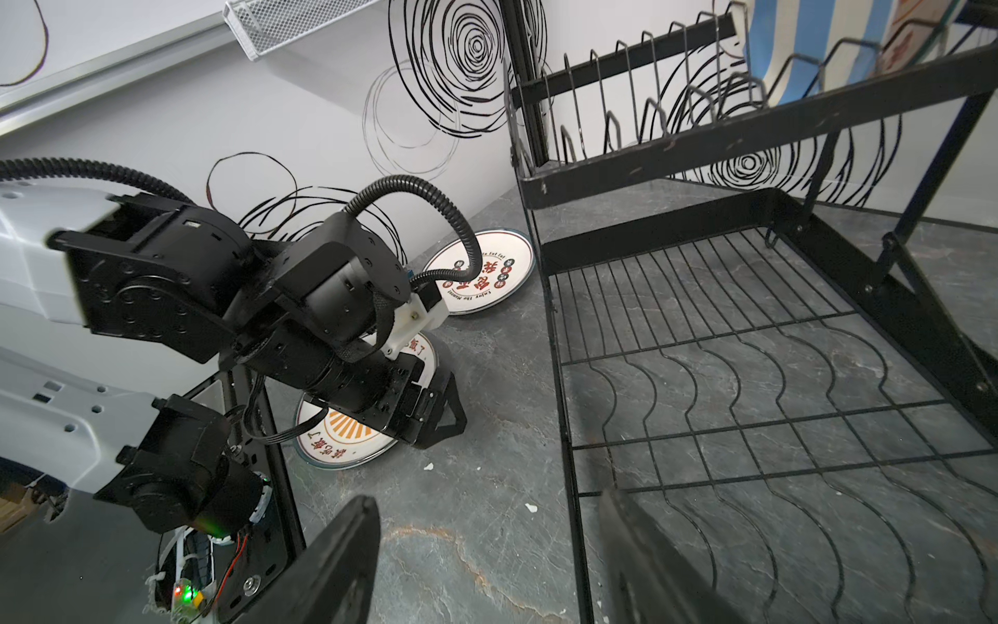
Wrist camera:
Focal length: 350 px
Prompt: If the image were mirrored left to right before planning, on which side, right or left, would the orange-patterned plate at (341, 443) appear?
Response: Right.

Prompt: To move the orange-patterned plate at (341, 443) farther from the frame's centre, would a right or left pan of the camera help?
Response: Right.

